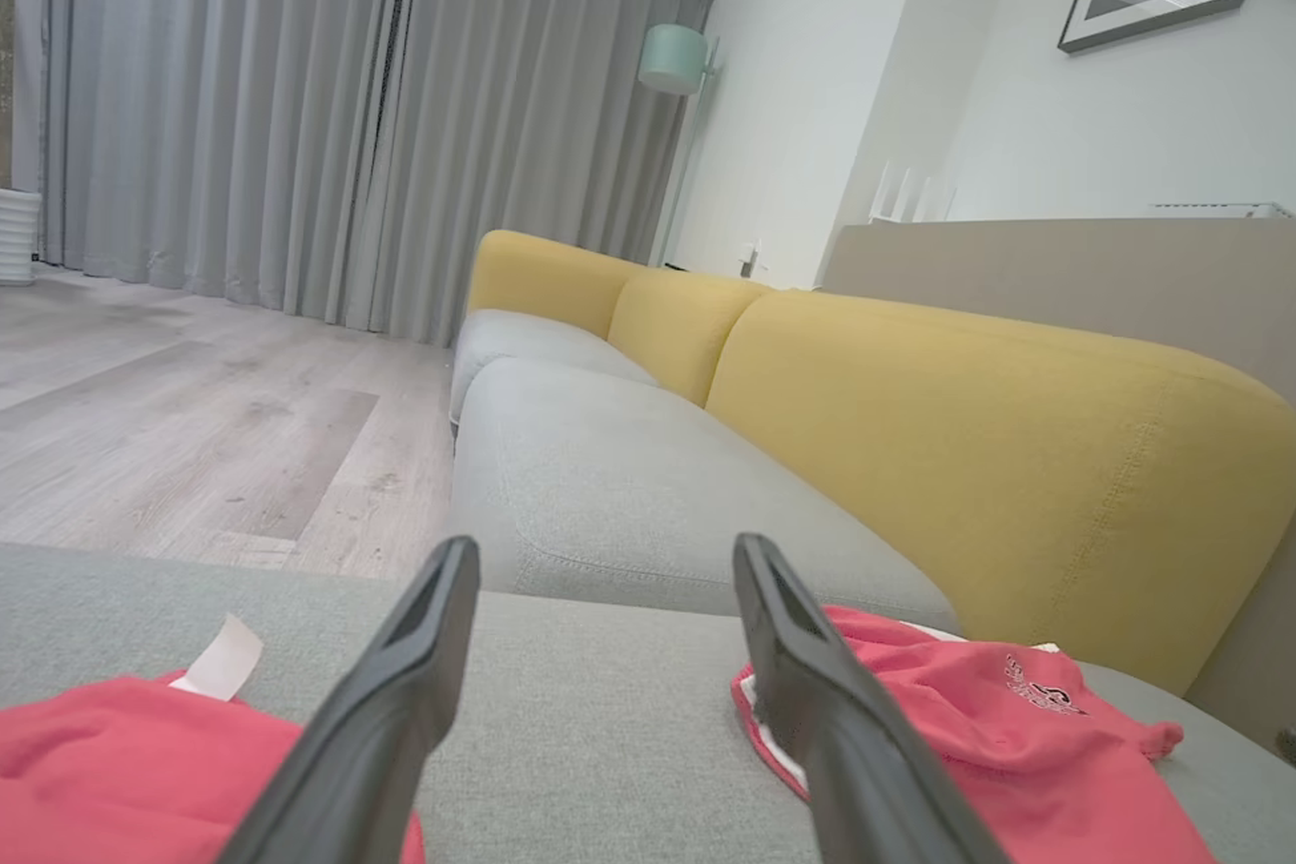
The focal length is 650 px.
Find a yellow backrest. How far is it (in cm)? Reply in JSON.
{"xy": [1071, 463], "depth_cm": 71.4}
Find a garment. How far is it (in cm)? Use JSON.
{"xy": [1047, 756], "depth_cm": 32.3}
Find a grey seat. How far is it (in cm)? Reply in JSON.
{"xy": [610, 483], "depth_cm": 75.9}
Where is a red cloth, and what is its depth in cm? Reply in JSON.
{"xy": [12, 830], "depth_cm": 15.8}
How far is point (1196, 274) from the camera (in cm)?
90.2
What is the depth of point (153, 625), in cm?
31.1
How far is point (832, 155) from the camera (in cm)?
188.0
